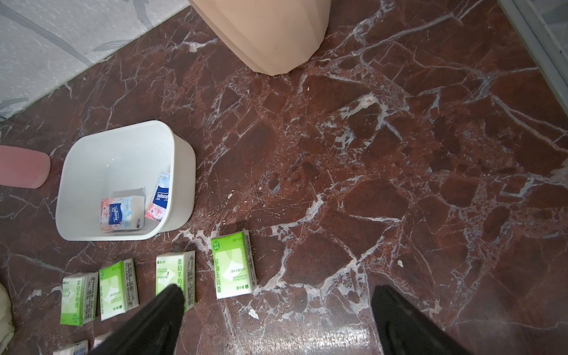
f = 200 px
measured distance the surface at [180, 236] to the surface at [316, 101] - 29.8 centimeters.
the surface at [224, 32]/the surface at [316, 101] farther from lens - The surface at [316, 101].
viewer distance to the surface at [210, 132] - 34.9 centimeters.
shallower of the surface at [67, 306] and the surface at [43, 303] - The surface at [67, 306].
